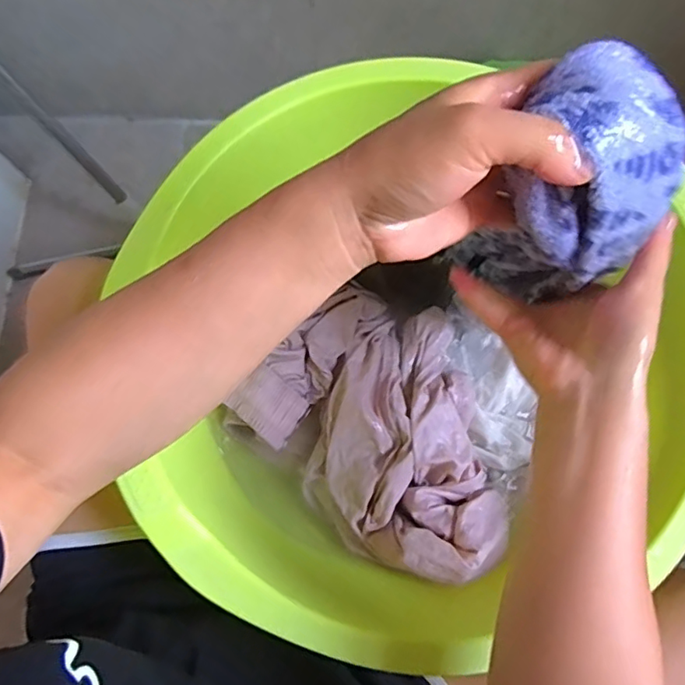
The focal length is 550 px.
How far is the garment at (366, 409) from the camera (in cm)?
46.6
